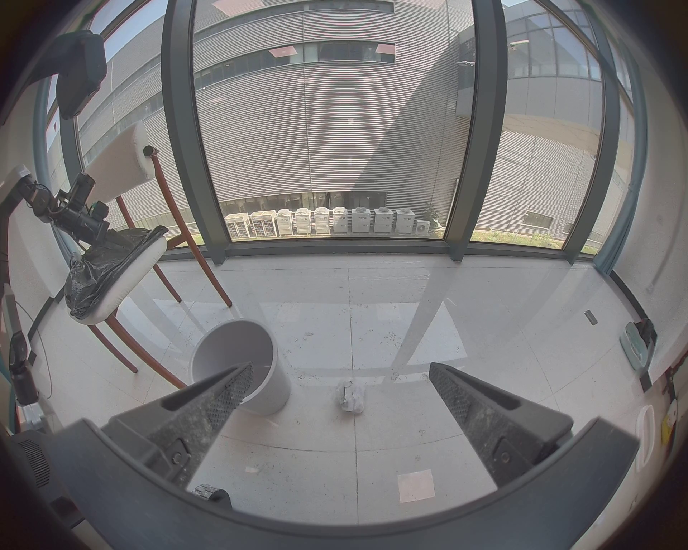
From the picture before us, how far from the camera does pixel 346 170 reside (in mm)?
869

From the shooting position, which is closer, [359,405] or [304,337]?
[359,405]

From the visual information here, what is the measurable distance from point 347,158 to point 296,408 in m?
1.062

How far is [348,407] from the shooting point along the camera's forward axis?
0.469 m

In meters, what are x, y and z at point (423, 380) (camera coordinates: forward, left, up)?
(0.532, -0.263, -0.343)

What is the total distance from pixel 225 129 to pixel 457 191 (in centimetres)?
130.6

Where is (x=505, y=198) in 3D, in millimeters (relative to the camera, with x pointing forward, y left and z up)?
(908, -1055, 504)

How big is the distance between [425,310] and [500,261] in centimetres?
81.6

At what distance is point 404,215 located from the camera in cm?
103.0

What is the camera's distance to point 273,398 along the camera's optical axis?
15.88 inches

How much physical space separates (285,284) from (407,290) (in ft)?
1.983

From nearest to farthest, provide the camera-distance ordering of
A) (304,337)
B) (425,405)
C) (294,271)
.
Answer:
(425,405)
(304,337)
(294,271)

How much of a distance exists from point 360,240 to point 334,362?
73.6cm

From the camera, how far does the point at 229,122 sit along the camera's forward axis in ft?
2.191

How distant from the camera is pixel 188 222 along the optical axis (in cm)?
99.5

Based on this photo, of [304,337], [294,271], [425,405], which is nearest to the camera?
[425,405]

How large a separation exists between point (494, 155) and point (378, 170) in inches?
22.96

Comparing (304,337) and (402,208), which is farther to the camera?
(402,208)

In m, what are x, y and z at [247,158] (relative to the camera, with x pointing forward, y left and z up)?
(0.797, 0.503, 0.617)

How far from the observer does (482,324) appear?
2.255 ft

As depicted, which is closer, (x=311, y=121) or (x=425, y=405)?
(x=425, y=405)

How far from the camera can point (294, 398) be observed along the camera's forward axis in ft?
1.656

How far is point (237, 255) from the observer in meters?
1.073
